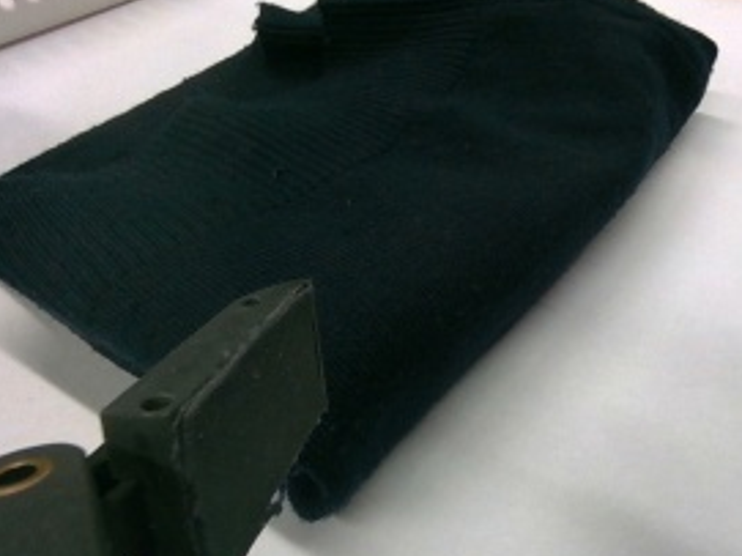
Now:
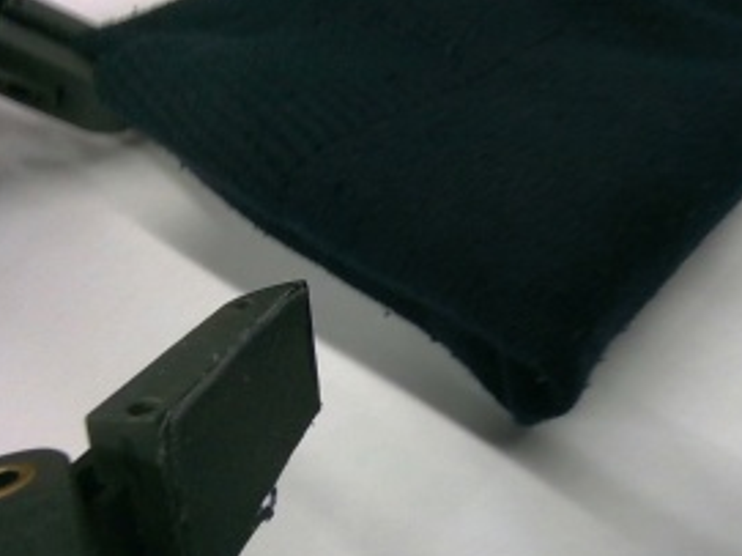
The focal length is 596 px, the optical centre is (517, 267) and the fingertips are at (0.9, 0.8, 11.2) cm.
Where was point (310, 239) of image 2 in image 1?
[117, 353]
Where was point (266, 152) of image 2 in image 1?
[80, 279]
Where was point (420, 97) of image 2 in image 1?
[237, 215]
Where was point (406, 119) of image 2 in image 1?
[217, 237]
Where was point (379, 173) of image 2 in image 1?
[175, 291]
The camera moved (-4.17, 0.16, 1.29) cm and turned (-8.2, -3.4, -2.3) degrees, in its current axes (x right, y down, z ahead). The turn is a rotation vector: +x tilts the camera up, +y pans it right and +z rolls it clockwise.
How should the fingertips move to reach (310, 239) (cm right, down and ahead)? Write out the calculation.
Same point in image 1: (117, 353)
Lens distortion: small
Without the rotation = (117, 353) rotated by (8.2, 3.4, 2.3) degrees = (168, 251)
Disparity in x = 168 - 310 = -142 px
Pixels from centre = 168 - 517 = -349 px
Depth = (focal length · move right - pixels from centre · move ahead) / disparity = (596 · (-4.17) - (-349) · 1.29) / (-142) = (-2485.32 - (-450.21)) / (-142) = -2035.11 / (-142) = 14.3 cm
Right of the camera = (x - centre x) · depth / focal length = (310 - 517) · 14.3 / 596 = -5.0 cm
Down from the camera = (y - centre y) · depth / focal length = (239 - 267) · 14.3 / 596 = -0.7 cm
Offset = (right, down, depth) - fingertips = (-5.0, -0.7, 14.3) - (0.9, 0.8, 11.2) = (-5.9, -1.5, 3.1) cm
Is that point where the fingertips would close? no
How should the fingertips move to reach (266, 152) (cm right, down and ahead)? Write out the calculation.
Same point in image 1: (80, 279)
Lens distortion: small
Without the rotation = (80, 279) rotated by (8.2, 3.4, 2.3) degrees = (130, 178)
Disparity in x = 130 - 266 = -136 px
Pixels from centre = 130 - 517 = -387 px
Depth = (focal length · move right - pixels from centre · move ahead) / disparity = (596 · (-4.17) - (-387) · 1.29) / (-136) = (-2485.32 - (-499.23)) / (-136) = -1986.09 / (-136) = 14.6 cm
Right of the camera = (x - centre x) · depth / focal length = (266 - 517) · 14.6 / 596 = -6.1 cm
Down from the camera = (y - centre y) · depth / focal length = (152 - 267) · 14.6 / 596 = -2.8 cm
Offset = (right, down, depth) - fingertips = (-6.1, -2.8, 14.6) - (0.9, 0.8, 11.2) = (-7.0, -3.6, 3.4) cm
Is that point where the fingertips would close? no
